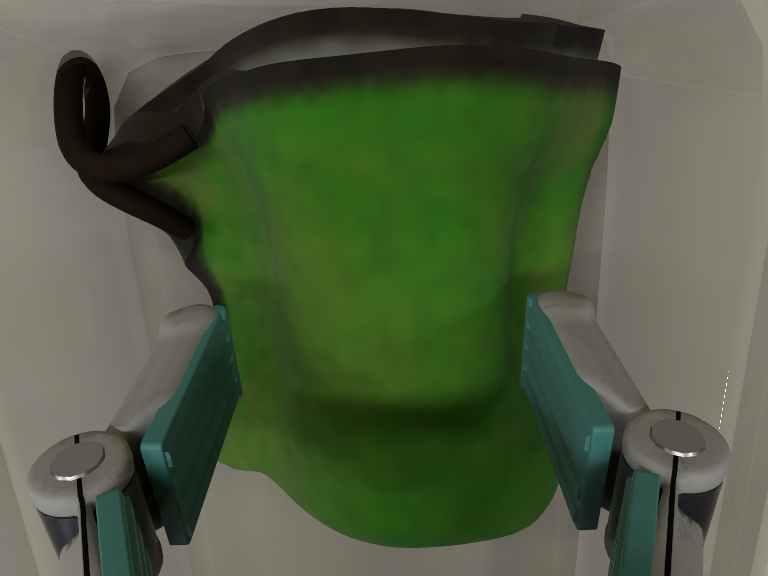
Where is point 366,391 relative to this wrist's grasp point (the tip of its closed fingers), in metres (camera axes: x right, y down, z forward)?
(-0.003, 0.006, 0.010)

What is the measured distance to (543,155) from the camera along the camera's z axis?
14.4cm

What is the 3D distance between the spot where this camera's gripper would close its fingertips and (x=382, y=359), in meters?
0.006

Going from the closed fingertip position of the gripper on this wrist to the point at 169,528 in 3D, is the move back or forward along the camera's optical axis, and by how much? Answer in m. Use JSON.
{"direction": "back", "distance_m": 0.025}

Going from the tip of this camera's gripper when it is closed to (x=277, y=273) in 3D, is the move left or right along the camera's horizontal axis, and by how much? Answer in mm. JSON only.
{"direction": "left", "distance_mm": 25}

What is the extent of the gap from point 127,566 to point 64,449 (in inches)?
1.03

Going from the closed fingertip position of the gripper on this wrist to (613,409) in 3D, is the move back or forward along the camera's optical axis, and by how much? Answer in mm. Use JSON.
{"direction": "back", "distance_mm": 29}

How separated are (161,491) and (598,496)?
73mm

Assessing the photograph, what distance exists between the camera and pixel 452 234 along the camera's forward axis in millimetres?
130

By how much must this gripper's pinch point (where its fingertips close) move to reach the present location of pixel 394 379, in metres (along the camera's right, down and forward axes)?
(0.003, 0.003, 0.007)

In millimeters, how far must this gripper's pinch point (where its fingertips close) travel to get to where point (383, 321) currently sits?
11

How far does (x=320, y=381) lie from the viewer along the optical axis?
150mm

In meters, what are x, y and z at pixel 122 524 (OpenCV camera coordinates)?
(-0.036, 0.033, 0.087)

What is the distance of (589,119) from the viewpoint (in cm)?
15.1

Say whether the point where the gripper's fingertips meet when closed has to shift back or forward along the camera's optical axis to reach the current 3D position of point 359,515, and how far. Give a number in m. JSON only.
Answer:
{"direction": "forward", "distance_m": 0.026}

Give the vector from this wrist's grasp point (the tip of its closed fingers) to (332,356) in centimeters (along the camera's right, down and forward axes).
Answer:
(-1.1, -0.2, 0.9)

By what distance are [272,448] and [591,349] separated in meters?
0.102

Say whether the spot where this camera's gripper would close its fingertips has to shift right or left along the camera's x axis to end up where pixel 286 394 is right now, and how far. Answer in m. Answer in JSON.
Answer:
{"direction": "left", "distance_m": 0.025}

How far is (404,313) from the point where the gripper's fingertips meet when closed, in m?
0.013

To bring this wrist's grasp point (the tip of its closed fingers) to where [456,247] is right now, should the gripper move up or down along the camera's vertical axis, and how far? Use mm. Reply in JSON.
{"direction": "up", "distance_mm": 26}
